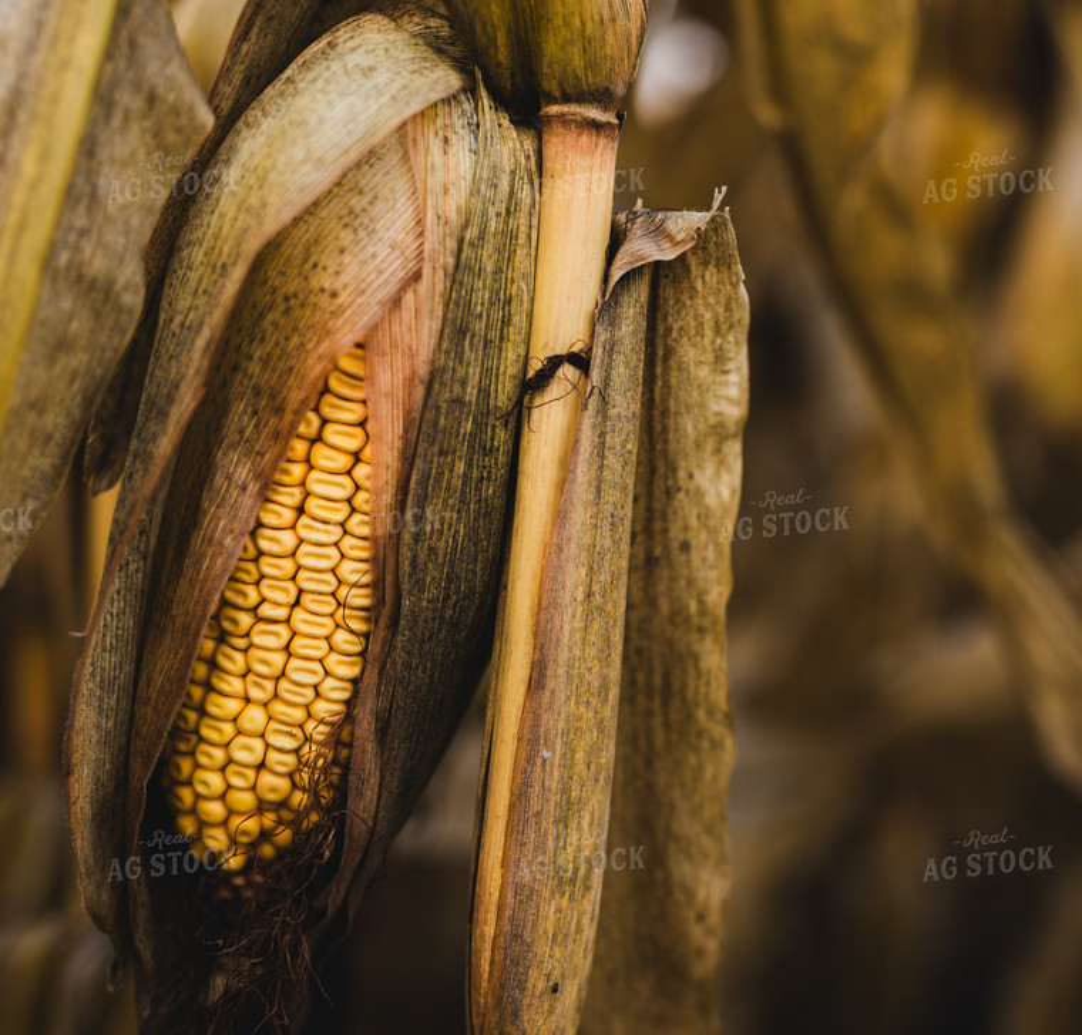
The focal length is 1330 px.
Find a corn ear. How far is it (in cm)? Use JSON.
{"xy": [285, 645], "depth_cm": 24.2}
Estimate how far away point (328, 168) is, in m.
0.22
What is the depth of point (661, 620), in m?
0.28
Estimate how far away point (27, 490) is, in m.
0.21
